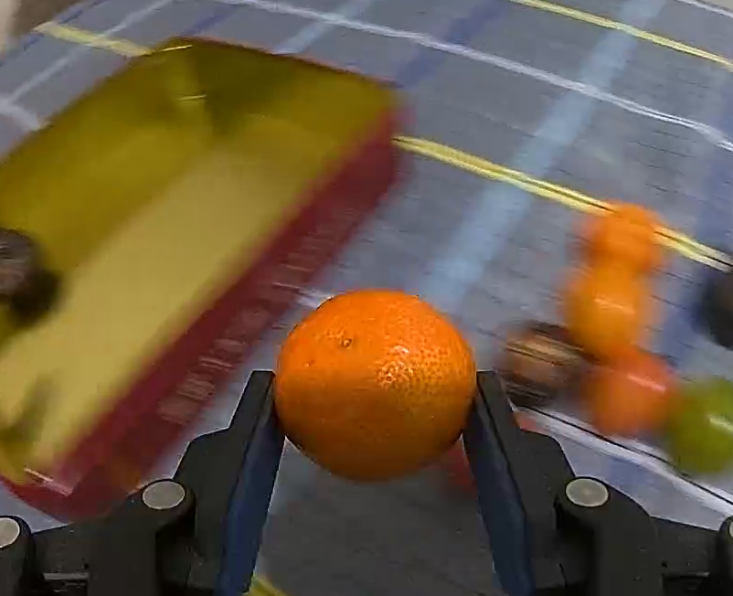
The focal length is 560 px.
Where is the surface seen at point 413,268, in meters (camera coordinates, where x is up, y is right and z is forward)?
(0.013, 0.021, 0.246)

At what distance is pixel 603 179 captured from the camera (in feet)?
0.88

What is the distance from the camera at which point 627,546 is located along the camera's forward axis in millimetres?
65

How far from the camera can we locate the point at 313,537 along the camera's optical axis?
0.18 meters

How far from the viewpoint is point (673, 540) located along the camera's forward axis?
0.228 ft

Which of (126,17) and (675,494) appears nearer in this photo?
(675,494)

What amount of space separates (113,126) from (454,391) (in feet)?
0.96

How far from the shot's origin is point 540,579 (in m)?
0.07

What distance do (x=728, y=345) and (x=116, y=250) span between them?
29.6 cm

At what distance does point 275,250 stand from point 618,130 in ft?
0.71

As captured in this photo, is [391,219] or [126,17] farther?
[126,17]

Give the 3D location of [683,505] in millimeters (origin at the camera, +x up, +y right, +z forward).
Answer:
(-77, 112, 168)

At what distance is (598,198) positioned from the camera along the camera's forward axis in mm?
261

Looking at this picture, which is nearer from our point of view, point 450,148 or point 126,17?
point 450,148

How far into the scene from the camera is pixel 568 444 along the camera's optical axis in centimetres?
19.0

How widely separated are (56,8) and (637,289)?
173.8cm

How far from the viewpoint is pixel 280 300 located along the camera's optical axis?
221 mm
